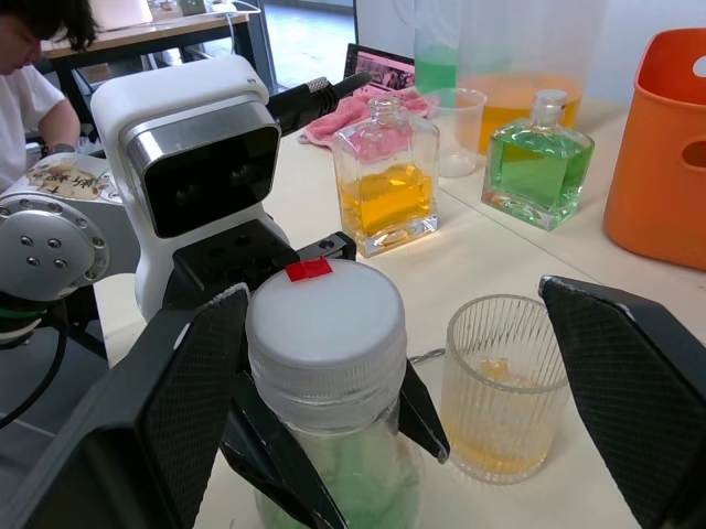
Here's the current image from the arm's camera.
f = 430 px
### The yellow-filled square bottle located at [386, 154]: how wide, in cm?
~10.0 centimetres

